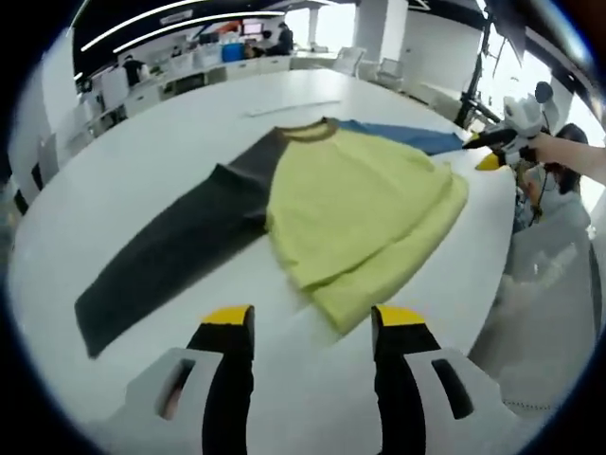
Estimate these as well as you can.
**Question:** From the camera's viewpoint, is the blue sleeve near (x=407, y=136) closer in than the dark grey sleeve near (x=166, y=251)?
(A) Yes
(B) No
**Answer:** B

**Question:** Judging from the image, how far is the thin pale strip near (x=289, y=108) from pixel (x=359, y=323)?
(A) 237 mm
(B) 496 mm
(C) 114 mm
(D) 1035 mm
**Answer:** B

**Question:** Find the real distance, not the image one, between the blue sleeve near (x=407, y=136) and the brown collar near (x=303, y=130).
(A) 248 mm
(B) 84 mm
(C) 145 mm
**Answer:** A

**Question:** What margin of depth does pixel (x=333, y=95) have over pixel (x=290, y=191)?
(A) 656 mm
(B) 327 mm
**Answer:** B

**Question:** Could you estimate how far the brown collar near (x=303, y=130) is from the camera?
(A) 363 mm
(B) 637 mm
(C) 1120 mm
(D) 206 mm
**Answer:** A

